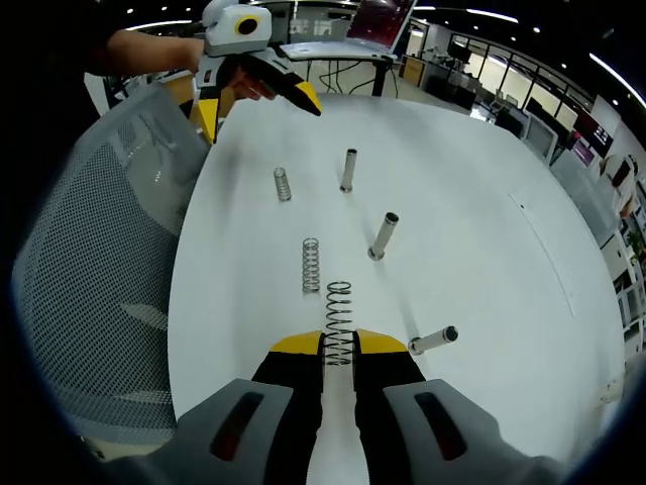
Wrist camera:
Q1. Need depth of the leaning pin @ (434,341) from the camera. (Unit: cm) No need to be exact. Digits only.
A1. 13

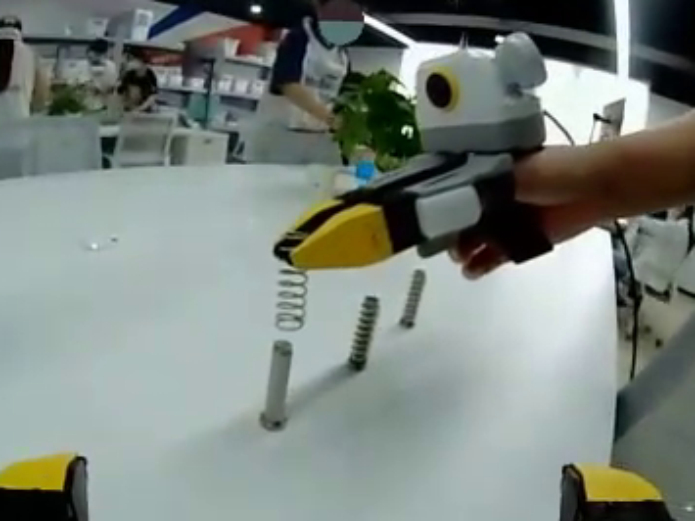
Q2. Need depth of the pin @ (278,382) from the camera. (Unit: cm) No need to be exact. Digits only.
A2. 23

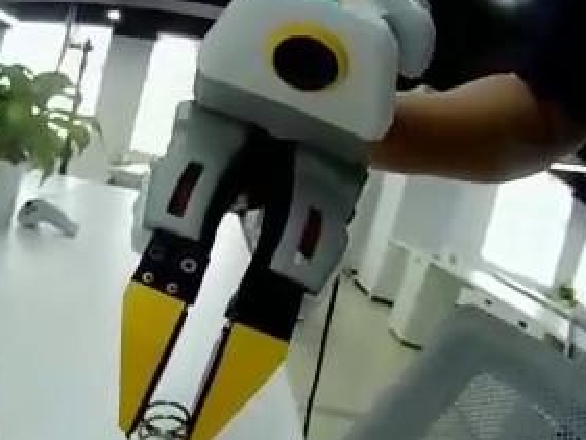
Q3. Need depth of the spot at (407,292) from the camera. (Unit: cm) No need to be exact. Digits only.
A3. 378

